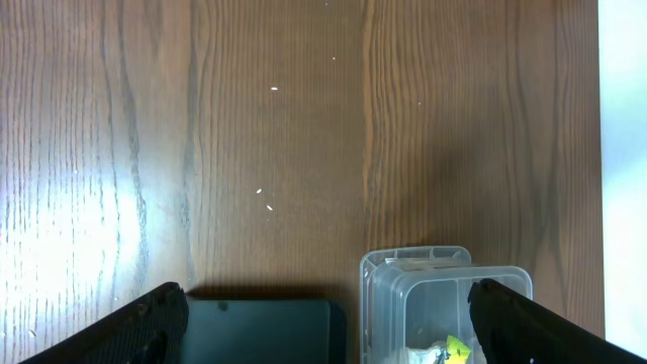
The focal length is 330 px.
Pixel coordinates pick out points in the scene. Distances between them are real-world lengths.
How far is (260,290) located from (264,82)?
0.753 ft

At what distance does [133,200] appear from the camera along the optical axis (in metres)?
0.333

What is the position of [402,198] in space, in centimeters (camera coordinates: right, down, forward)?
(9.1, 1.9, 39.7)

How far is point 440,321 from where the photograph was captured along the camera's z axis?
1.301ft

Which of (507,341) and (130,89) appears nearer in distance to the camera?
(507,341)

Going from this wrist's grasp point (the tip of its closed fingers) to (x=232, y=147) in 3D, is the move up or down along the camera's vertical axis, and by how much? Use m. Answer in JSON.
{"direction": "up", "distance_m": 0.073}

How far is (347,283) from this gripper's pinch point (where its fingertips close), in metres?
0.296

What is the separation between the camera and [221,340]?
34.0cm

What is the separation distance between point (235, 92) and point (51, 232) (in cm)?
22.7

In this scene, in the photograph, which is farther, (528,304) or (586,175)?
(586,175)

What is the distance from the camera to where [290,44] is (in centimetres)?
37.2

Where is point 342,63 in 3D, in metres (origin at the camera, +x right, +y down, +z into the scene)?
(0.018, -0.141, 0.385)

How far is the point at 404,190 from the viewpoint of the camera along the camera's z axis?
15.65 inches

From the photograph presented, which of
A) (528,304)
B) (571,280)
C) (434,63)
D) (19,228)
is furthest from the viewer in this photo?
(571,280)

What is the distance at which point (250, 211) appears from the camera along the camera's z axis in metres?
0.358

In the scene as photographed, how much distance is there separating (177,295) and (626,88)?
58.1cm

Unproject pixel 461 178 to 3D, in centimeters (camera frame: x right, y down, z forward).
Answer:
(17.0, -0.6, 41.4)

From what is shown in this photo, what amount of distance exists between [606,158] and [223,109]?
51.6cm

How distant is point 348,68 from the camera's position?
0.386m

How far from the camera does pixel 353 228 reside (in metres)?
0.382

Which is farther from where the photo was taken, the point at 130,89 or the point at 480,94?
the point at 480,94

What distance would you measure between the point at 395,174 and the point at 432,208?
0.064 metres

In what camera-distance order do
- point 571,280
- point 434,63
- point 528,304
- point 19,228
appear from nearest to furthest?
point 528,304, point 19,228, point 434,63, point 571,280

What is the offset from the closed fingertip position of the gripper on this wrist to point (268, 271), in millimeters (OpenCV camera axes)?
(-63, 63, 265)

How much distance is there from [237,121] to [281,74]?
0.074 m

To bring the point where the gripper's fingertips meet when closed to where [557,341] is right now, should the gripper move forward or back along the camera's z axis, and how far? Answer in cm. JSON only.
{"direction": "back", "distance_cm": 3.4}

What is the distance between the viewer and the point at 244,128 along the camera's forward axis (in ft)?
1.177
